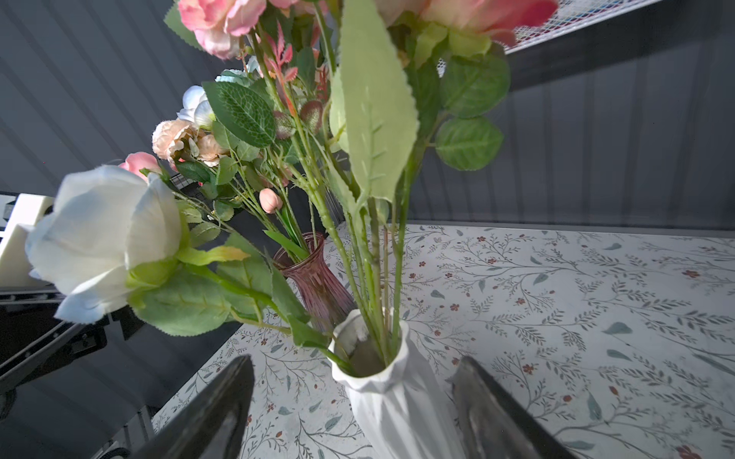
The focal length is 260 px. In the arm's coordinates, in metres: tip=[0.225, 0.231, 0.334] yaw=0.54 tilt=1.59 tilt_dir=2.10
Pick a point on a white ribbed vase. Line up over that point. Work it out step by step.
White ribbed vase: at (399, 399)
Where the gripper would land: below the picture
Offset right in the picture ≈ -0.006 m
Offset up in the picture ≈ 0.056 m
Picture right, in the arm's axes = (cos(yaw), sin(yaw)) = (cos(0.54), sin(0.54)) = (0.858, 0.514)
Picture up, in the arm's axes = (-sin(yaw), cos(yaw)) = (-0.514, 0.858)
Move = offset right · picture right + offset up · picture up = -0.006 · (0.858, 0.514) + 0.056 · (-0.514, 0.858) = (-0.034, 0.045) m
New position = tip + move = (0.225, 0.231) + (-0.034, 0.045) = (0.191, 0.276) m
Distance to move = √((-0.034)² + 0.045²) = 0.056 m
Lined up before moving (within 0.02 m)? 0.056 ≥ 0.02, so no
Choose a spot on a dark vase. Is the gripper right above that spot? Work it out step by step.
Dark vase: at (327, 300)
Where the gripper would land: below the picture
Offset right in the picture ≈ -0.119 m
Offset up in the picture ≈ 0.289 m
Picture right, in the arm's axes = (cos(yaw), sin(yaw)) = (cos(0.54), sin(0.54)) = (0.858, 0.514)
Picture up, in the arm's axes = (-sin(yaw), cos(yaw)) = (-0.514, 0.858)
Move = offset right · picture right + offset up · picture up = -0.119 · (0.858, 0.514) + 0.289 · (-0.514, 0.858) = (-0.251, 0.187) m
New position = tip + move = (0.225, 0.231) + (-0.251, 0.187) = (-0.026, 0.418) m
Distance to move = √((-0.251)² + 0.187²) = 0.313 m
Lined up (within 0.02 m)? 0.313 ≥ 0.02, so no
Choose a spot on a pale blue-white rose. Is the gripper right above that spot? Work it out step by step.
Pale blue-white rose: at (111, 227)
Where the gripper would land: below the picture
Offset right in the picture ≈ -0.094 m
Offset up in the picture ≈ 0.048 m
Picture right, in the arm's axes = (cos(yaw), sin(yaw)) = (cos(0.54), sin(0.54)) = (0.858, 0.514)
Picture up, in the arm's axes = (-sin(yaw), cos(yaw)) = (-0.514, 0.858)
Move = offset right · picture right + offset up · picture up = -0.094 · (0.858, 0.514) + 0.048 · (-0.514, 0.858) = (-0.105, -0.007) m
New position = tip + move = (0.225, 0.231) + (-0.105, -0.007) = (0.120, 0.224) m
Distance to move = √((-0.105)² + (-0.007)²) = 0.105 m
Lined up (within 0.02 m)? 0.105 ≥ 0.02, so no
